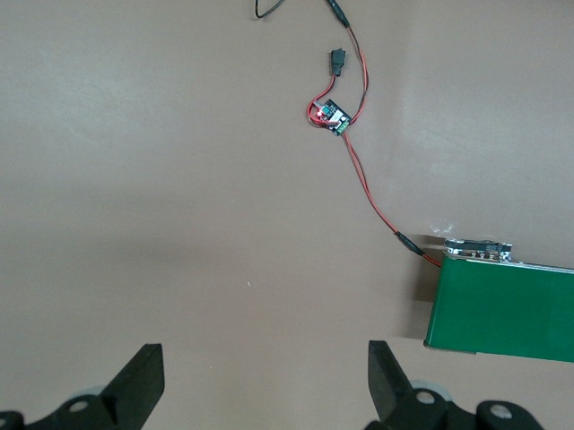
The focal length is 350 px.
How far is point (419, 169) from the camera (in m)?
0.570
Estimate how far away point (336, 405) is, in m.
0.638
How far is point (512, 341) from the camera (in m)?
0.546
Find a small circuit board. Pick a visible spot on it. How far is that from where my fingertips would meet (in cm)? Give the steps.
Where the fingertips would meet: at (268, 350), depth ≈ 16.4 cm
Small circuit board: at (329, 112), depth ≈ 54.0 cm
Forward = object depth − fingertip depth = 54.0 − 16.4 = 37.6 cm
Right of the fingertips ≈ 7.2 cm
Down from the fingertips ≈ -22.8 cm
Straight-line distance = √(forward² + right² + down²) = √(37.6² + 7.2² + (-22.8)²) = 44.6 cm
